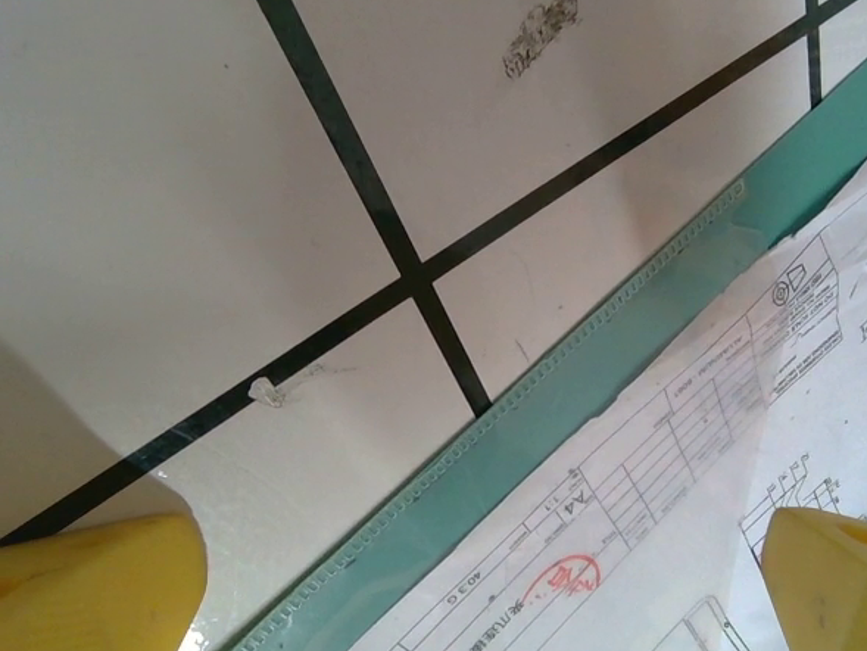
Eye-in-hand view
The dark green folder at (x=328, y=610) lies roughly 3 cm from the fingertips.
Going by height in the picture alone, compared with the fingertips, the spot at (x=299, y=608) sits lower.
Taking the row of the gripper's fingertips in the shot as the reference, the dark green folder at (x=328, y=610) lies below it.
